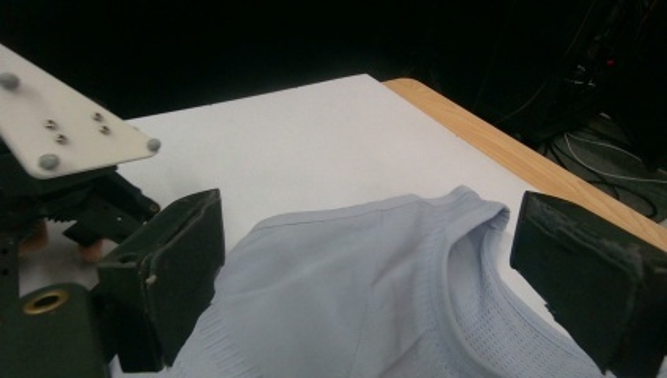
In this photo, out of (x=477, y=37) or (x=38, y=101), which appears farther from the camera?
(x=477, y=37)

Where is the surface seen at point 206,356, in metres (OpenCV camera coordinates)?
(-0.072, 0.097, 0.195)

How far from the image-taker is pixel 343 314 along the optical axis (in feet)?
0.664

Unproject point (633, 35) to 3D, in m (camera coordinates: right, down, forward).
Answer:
(1.327, -0.677, 1.504)

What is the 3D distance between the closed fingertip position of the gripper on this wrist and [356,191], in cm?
22.7

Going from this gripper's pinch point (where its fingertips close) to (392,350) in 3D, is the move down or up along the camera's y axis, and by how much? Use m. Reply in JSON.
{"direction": "down", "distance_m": 0.085}

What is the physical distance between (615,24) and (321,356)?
1997 mm

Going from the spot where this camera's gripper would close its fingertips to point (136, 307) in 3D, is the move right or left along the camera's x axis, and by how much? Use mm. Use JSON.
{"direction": "left", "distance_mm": 43}

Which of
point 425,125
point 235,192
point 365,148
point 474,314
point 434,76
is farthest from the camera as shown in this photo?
point 434,76

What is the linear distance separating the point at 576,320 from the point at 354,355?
137 mm

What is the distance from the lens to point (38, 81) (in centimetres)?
16.0

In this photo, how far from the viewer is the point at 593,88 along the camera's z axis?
1.592 m

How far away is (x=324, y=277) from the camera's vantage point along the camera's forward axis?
0.219 metres

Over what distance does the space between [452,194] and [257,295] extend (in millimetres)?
191

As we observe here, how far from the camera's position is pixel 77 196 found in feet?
0.651

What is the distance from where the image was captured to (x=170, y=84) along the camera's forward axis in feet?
2.048

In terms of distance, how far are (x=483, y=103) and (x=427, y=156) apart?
1.174m

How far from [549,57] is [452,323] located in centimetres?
130.3

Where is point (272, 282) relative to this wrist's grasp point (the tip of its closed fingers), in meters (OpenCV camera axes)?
(-0.047, 0.054, 0.107)

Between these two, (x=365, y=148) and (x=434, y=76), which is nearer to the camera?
(x=365, y=148)

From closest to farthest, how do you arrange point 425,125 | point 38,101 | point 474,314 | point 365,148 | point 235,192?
point 38,101 → point 474,314 → point 235,192 → point 365,148 → point 425,125

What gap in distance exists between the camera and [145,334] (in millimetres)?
60

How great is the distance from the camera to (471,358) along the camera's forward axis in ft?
0.654

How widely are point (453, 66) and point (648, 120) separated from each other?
2.657ft

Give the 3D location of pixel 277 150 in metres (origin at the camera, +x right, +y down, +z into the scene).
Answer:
(-0.061, -0.042, 0.381)

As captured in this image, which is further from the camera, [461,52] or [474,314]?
[461,52]

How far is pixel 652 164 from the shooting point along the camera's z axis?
1.315m
